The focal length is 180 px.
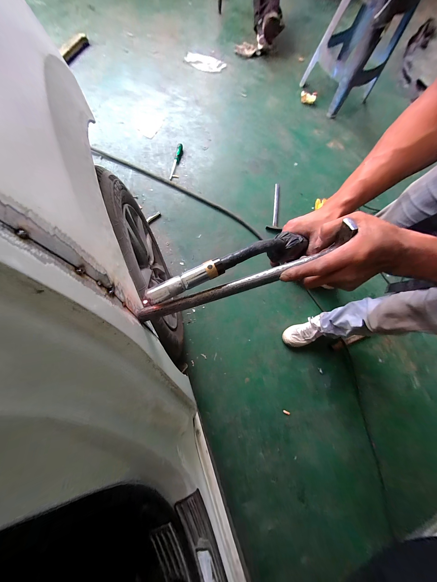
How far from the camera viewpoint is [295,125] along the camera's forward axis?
4.046ft

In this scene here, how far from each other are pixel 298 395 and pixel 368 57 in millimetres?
1852

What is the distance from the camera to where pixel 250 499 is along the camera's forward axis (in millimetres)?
788

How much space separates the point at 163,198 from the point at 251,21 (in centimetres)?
150.4

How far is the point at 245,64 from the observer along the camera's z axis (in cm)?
128.1

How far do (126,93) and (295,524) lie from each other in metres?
2.629

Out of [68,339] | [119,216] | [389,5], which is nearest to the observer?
[68,339]

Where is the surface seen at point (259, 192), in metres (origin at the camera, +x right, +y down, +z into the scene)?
(0.247, -0.589, 1.110)

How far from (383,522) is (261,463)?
1.918 feet

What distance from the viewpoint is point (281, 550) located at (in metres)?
0.767

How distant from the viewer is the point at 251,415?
881 millimetres

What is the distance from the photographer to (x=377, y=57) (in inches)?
41.28

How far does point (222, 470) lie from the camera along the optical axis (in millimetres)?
786

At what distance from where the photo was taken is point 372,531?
0.787 metres

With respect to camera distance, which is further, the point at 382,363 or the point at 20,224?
the point at 382,363

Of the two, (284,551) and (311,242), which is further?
(284,551)

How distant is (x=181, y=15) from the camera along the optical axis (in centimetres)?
138.9

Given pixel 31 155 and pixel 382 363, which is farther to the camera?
pixel 382 363

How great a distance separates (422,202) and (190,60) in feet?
6.086

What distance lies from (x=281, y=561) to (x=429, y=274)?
122.3 centimetres

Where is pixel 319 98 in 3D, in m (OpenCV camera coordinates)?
(0.695, -1.319, 1.266)

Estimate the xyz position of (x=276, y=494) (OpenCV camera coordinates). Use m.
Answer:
(0.259, 0.909, 0.827)

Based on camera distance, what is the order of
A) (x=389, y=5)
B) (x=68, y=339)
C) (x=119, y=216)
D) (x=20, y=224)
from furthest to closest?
(x=389, y=5)
(x=119, y=216)
(x=68, y=339)
(x=20, y=224)
